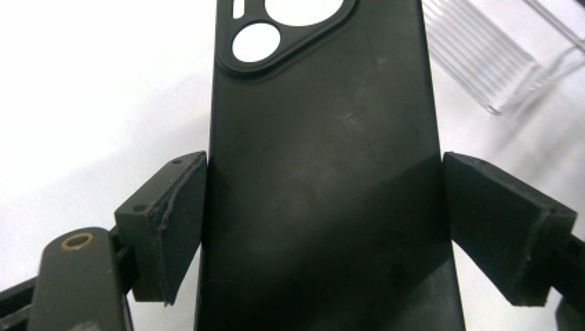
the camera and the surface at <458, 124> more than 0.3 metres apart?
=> no
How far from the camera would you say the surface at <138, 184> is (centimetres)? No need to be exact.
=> approx. 16 centimetres
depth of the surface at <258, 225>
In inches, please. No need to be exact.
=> approx. 4 inches
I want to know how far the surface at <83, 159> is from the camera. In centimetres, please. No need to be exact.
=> approx. 16 centimetres
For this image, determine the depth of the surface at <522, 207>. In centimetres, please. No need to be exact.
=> approx. 7 centimetres
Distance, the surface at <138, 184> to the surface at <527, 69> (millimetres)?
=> approx. 334 millimetres
